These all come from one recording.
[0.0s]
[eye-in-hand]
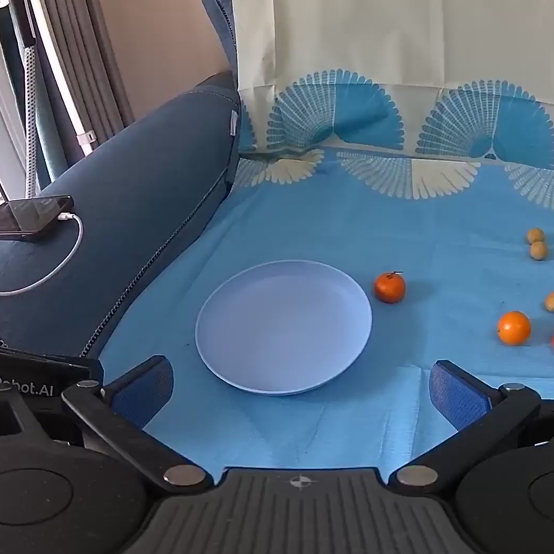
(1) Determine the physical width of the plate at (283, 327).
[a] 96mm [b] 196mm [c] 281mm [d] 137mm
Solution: b
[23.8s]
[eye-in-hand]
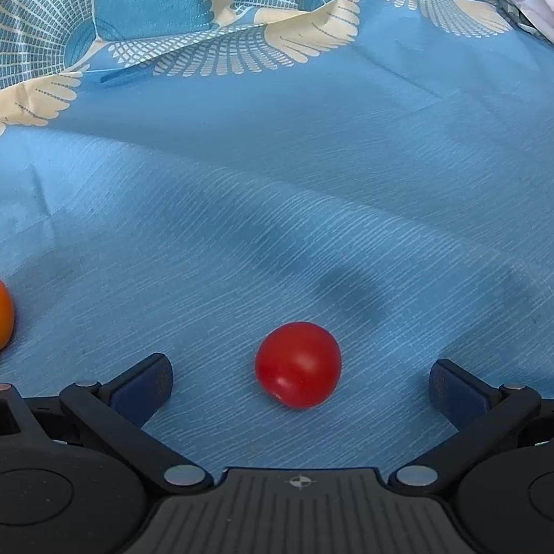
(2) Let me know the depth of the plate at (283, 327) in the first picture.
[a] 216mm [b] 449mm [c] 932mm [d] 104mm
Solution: b
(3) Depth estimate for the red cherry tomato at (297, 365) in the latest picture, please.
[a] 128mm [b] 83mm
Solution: a
